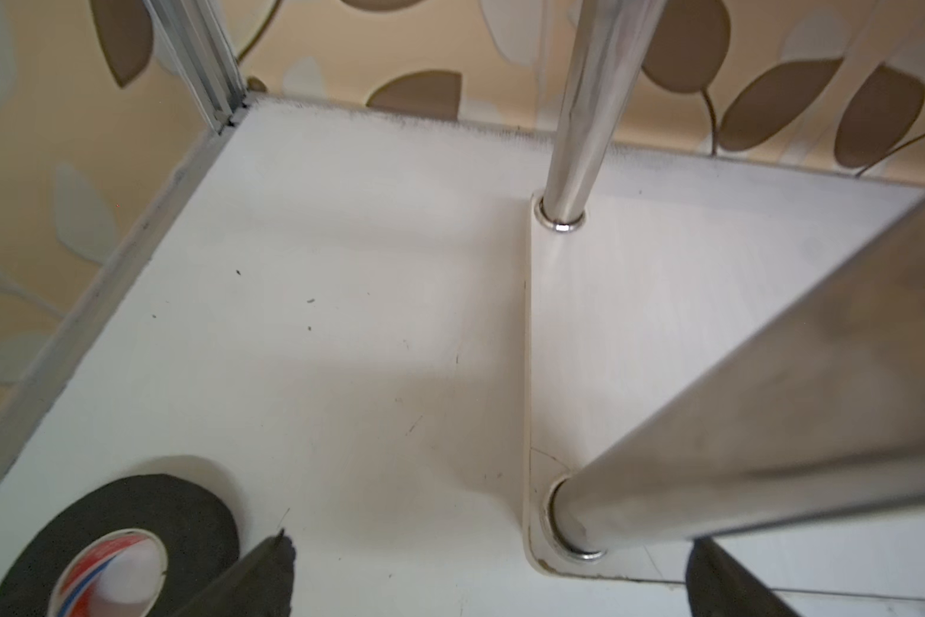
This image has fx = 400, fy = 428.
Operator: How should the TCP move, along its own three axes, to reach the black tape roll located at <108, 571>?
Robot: 180 mm left, 90 mm down, 57 mm forward.
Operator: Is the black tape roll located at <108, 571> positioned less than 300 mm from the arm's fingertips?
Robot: Yes.
